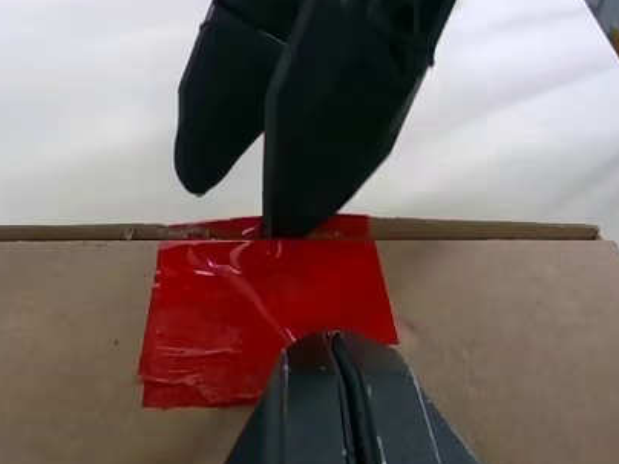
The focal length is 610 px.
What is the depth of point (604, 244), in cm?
12.2
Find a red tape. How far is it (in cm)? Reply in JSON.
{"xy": [232, 299], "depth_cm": 11.5}
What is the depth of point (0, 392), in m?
0.102
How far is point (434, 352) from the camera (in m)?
0.108
